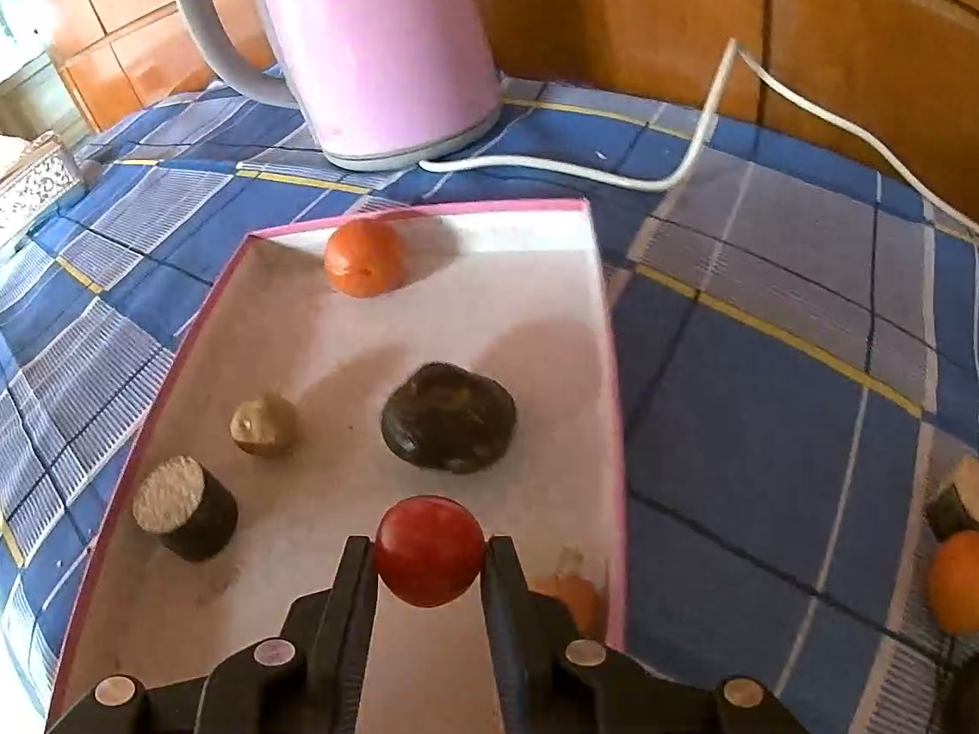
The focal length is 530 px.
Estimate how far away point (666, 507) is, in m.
0.176
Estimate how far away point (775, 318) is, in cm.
21.0
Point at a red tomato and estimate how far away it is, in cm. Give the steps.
Position in the image: (430, 545)
Endpoints: (417, 606), (439, 496)
Size in the image = sqrt((439 - 417)^2 + (606 - 496)^2) = 112 px
Actual size: about 2.4 cm
Depth = focal length * actual size / size in the image = 530 * 2.4 / 112 = 11.4 cm
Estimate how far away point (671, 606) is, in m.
0.156
